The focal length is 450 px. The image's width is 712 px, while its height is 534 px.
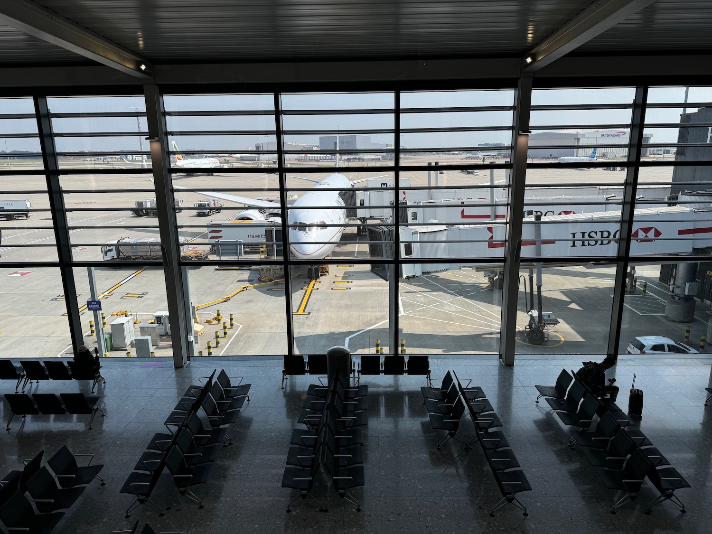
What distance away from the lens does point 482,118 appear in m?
8.97

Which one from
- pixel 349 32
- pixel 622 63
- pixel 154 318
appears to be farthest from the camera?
pixel 154 318

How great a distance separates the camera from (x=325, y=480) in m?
6.09

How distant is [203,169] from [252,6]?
421 centimetres

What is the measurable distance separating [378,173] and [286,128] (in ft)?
6.66

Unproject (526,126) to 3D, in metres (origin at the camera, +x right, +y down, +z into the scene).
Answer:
(3.26, -2.68, 8.71)

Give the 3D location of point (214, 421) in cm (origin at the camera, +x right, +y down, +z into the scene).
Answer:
(-215, 234, 691)

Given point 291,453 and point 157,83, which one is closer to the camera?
point 291,453

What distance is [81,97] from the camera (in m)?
9.15

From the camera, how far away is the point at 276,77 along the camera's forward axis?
8.62 meters

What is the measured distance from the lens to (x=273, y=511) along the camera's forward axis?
556cm

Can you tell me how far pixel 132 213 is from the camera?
9.58m

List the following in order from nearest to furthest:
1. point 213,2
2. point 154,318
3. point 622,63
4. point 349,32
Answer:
point 213,2
point 349,32
point 622,63
point 154,318

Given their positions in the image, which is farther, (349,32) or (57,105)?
(57,105)

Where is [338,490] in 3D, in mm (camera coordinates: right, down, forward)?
(-210, 2711, 5512)

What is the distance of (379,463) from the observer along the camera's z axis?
21.1ft

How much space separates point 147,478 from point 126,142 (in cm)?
669

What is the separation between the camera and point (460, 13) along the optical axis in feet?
20.0

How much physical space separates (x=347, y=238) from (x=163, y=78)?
4.67 metres

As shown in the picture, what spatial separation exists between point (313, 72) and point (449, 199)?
3642 mm

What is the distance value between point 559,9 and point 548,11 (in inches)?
5.1

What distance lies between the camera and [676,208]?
9.47m

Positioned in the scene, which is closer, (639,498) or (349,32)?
(639,498)
